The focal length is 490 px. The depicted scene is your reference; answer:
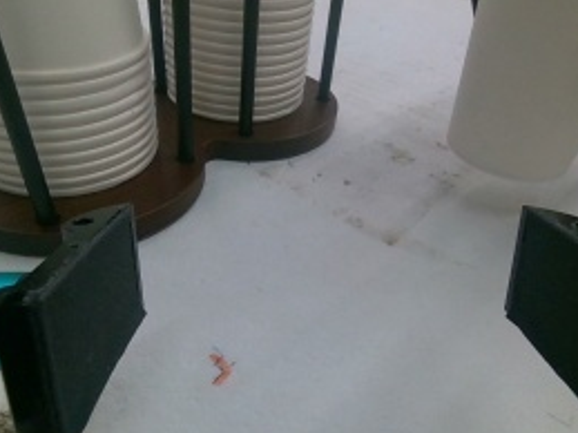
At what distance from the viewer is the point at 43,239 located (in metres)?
0.169

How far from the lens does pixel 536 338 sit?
0.095 metres

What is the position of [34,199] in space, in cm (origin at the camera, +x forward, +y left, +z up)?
(16.5, 8.8, 0.6)

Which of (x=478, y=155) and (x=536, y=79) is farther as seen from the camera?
(x=478, y=155)

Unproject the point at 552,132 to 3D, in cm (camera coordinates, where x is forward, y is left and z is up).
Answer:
(19.7, -10.6, 3.4)

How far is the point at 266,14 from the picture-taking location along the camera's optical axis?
22.1 centimetres

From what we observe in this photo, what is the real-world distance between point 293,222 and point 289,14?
99 millimetres

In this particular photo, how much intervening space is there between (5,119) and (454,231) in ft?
0.579

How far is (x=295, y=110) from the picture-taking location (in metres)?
0.266

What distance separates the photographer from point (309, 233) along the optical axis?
20.1 centimetres

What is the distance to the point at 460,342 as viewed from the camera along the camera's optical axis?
0.535 ft

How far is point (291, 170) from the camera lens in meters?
0.239

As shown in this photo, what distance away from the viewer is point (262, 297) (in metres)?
0.169

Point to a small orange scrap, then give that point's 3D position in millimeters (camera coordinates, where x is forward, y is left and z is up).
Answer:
(222,369), at (144, 20, -46)

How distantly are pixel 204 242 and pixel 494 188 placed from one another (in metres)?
0.151

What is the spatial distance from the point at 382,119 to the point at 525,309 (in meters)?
0.214

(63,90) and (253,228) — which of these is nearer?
(63,90)
